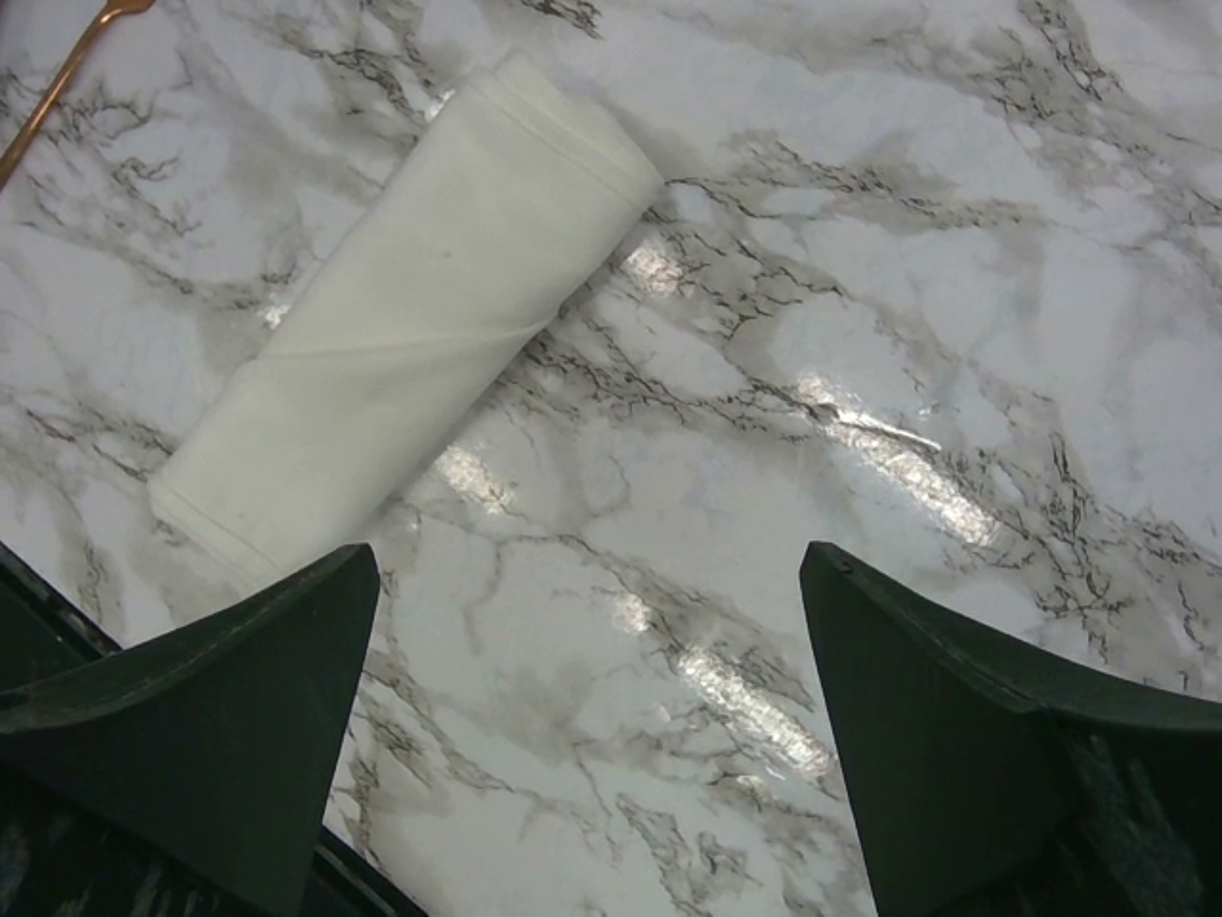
Give the true size of the napkin along its longest axis. Roughly is fine. Answer in a sentence.

That's around 26 cm.

What gripper opening do I need for the napkin? Roughly is fine. Tell me briefly.

About 8 cm.

Please report the distance between the lens and the napkin. Roughly is fine. Answer in a sentence.

Its depth is about 30 cm.

